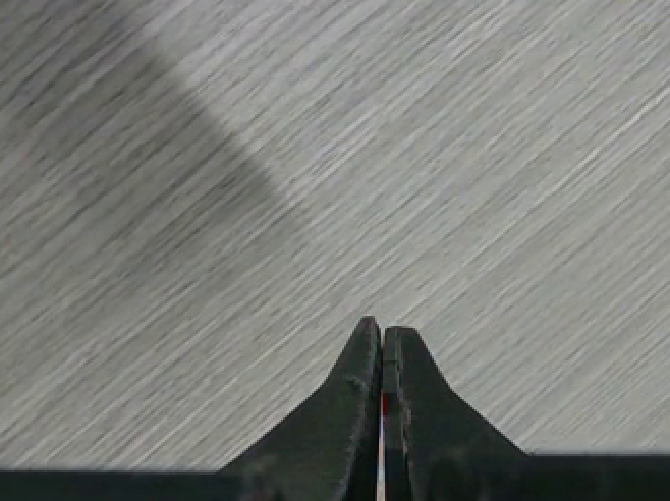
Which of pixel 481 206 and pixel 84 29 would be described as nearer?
pixel 84 29

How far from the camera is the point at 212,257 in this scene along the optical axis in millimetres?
184

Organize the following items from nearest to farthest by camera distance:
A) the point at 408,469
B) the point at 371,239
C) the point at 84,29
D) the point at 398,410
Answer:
the point at 408,469
the point at 398,410
the point at 84,29
the point at 371,239

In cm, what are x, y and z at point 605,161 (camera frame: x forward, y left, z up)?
(20.7, -7.2, 2.4)

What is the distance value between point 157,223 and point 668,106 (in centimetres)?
13.5

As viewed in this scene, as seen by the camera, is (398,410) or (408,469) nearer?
(408,469)

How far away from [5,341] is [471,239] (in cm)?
11.1

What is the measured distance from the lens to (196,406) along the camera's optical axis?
0.651 feet

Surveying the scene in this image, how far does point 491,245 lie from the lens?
8.12 inches

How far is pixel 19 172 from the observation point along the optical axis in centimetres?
16.3

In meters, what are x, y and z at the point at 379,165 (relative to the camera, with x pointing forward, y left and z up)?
(0.187, -0.011, 0.020)

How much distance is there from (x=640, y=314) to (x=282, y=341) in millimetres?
110

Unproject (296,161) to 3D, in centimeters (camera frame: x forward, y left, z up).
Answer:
(18.0, 0.8, 2.0)

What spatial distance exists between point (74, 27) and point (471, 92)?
0.287ft

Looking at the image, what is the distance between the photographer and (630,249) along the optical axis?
0.222 m

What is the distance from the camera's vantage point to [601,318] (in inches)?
9.01

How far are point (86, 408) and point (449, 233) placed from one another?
9.5cm

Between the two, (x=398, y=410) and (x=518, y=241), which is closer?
(x=398, y=410)

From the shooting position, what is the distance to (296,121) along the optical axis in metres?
0.177

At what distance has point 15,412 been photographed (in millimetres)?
184

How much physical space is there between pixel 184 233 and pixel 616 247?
0.119 metres

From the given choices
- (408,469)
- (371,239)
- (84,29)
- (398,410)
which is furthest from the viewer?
(371,239)

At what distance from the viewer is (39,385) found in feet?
0.602
